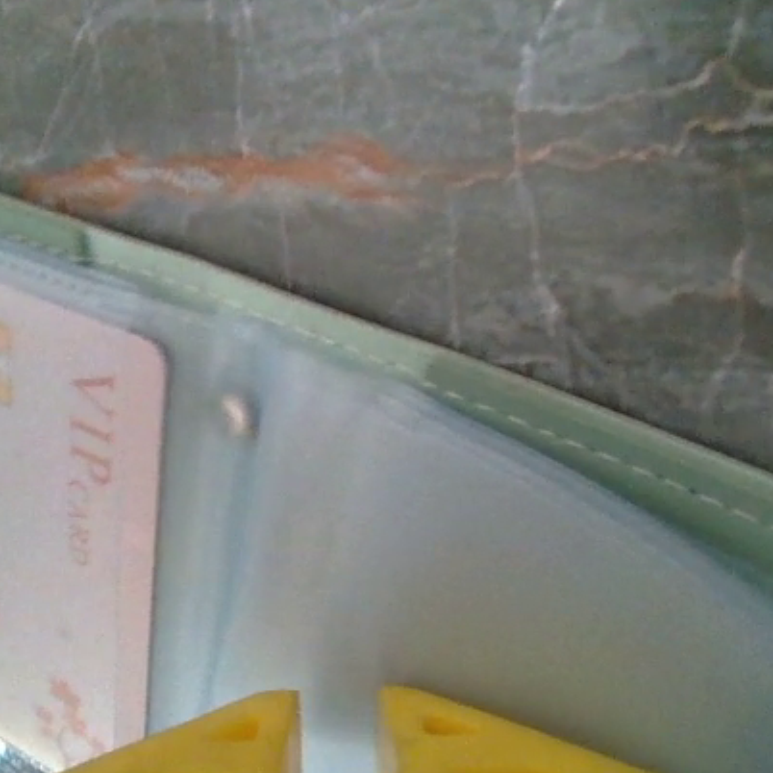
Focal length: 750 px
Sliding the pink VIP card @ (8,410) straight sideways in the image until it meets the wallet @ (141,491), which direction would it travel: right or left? Right
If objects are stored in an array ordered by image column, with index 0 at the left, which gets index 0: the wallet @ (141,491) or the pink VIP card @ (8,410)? The pink VIP card
